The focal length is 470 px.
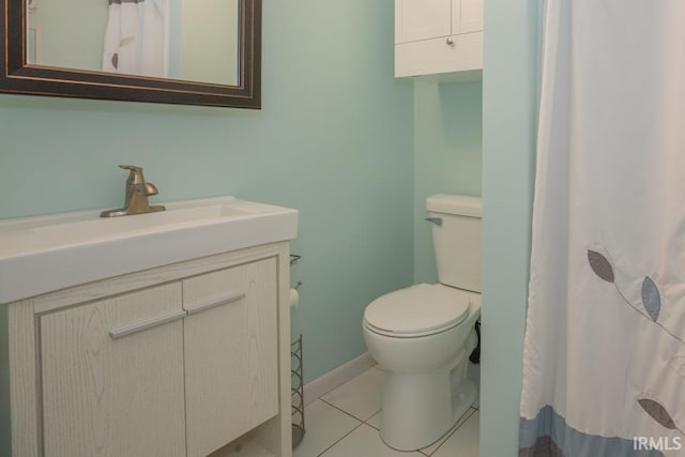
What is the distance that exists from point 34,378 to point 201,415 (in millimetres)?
449

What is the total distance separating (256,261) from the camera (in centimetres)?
137

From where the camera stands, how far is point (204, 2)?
1.54 m

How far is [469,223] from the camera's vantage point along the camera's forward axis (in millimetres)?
2041

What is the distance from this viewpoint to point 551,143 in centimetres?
126

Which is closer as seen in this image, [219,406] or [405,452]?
[219,406]

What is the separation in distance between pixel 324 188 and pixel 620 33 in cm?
122

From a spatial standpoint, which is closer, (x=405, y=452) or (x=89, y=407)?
(x=89, y=407)

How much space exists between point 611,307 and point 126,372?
1.21 m

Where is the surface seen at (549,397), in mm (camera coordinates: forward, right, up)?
(1367, 601, -491)

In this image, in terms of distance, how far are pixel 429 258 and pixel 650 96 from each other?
4.91ft

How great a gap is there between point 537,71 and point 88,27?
1254 mm

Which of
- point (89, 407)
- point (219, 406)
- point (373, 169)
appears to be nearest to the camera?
point (89, 407)

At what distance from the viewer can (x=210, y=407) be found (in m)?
1.30

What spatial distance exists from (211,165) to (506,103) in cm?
97

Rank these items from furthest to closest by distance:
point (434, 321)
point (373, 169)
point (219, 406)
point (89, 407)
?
1. point (373, 169)
2. point (434, 321)
3. point (219, 406)
4. point (89, 407)

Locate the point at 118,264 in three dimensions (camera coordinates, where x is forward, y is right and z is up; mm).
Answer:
(1060, -505, -82)

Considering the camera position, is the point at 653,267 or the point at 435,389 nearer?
the point at 653,267

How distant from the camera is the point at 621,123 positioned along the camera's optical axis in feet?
3.81

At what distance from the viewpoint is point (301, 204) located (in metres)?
1.95

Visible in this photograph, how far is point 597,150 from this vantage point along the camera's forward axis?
1.20 meters

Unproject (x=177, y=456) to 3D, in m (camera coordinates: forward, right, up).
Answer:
(1.24, -0.44, -0.60)

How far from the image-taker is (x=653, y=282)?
1.14m
